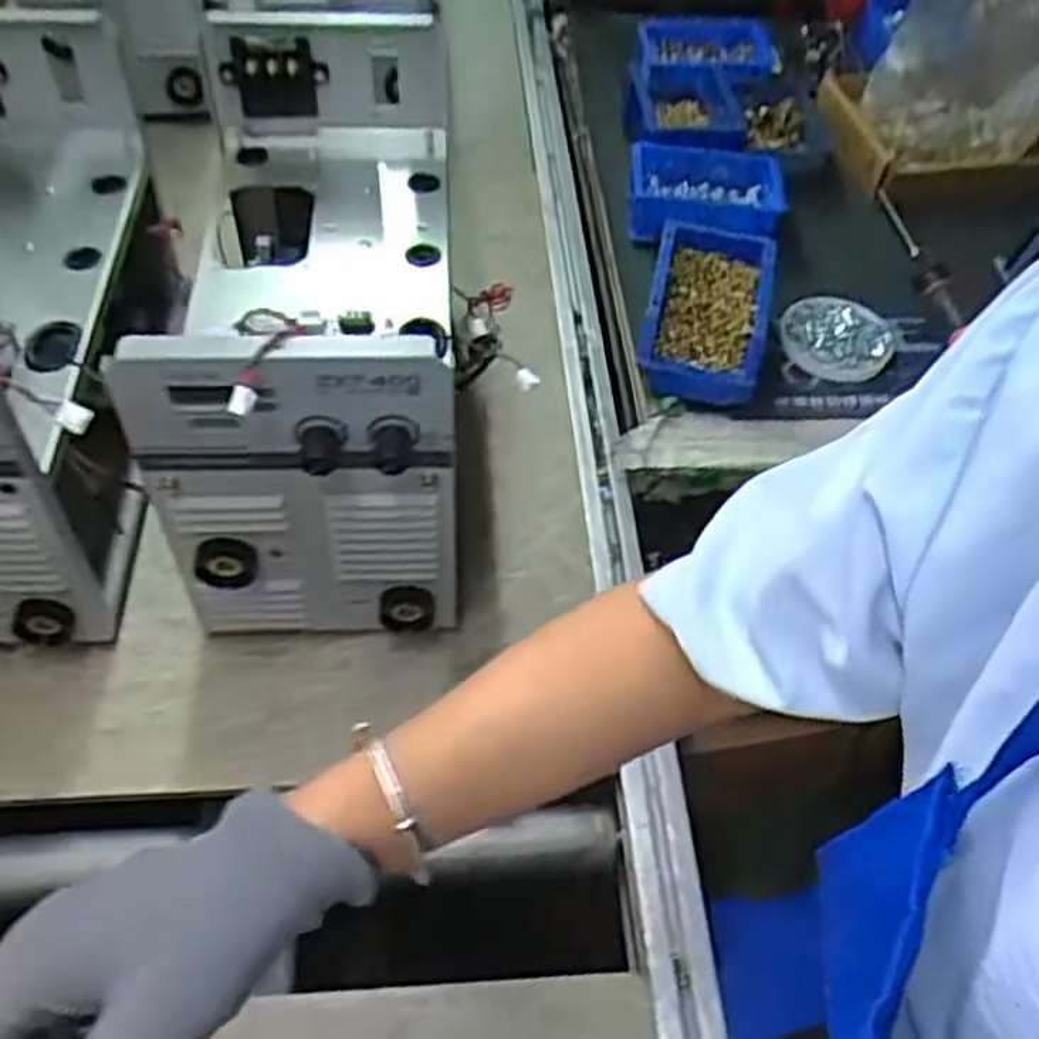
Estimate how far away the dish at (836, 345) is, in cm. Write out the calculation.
Endpoints: (779, 339), (897, 340)
Real span ~ 10.8 cm
Span in the image = sqrt((897 - 779)**2 + (340 - 339)**2) = 118 px
Focal length ~ 1020 px
Distance from the camera = focal length * real span / span in the image = 1020 * 10.8 / 118 = 93.4 cm
